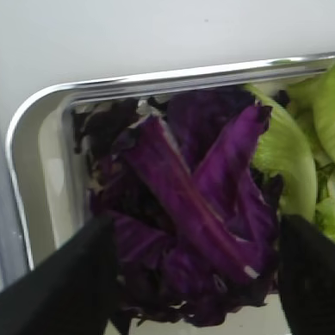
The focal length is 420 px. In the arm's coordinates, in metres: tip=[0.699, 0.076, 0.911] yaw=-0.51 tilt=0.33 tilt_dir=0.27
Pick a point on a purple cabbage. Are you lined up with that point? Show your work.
Purple cabbage: at (195, 177)
Where the gripper would land: (157, 187)
Gap right in the picture ≈ 0.018 m
Gap up in the picture ≈ 0.002 m
Picture right, in the arm's axes = (cos(yaw), sin(yaw)) = (cos(-0.51), sin(-0.51)) = (0.873, -0.488)
Picture up, in the arm's axes = (-sin(yaw), cos(yaw)) = (0.488, 0.873)
Move = gap right × picture right + gap up × picture up = 0.018 × (0.873, -0.488) + 0.002 × (0.488, 0.873) = (0.017, -0.007) m
New position = tip + move = (0.699, 0.076) + (0.017, -0.007) = (0.716, 0.069) m
Distance to move = √(0.017² + (-0.007)²) = 0.018 m
Lined up (within 0.02 m)? 0.018 < 0.02, so yes
